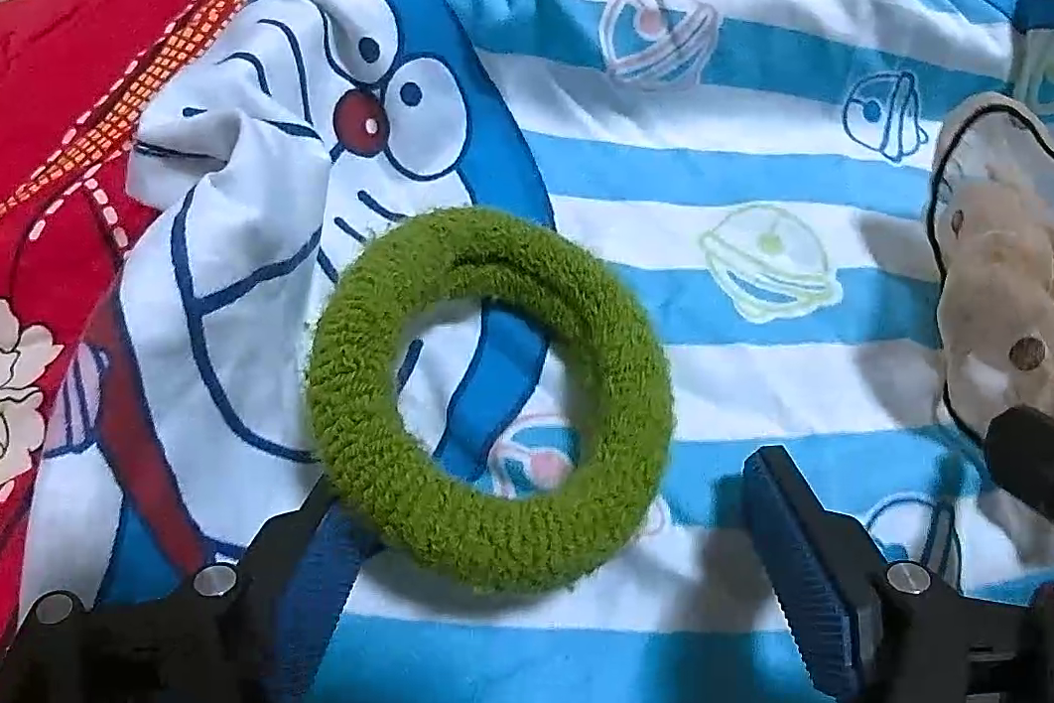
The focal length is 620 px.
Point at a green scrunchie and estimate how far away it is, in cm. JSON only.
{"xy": [541, 542], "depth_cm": 9.7}
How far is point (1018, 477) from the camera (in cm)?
10.2
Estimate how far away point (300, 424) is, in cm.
11.8
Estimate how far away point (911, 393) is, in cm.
13.6
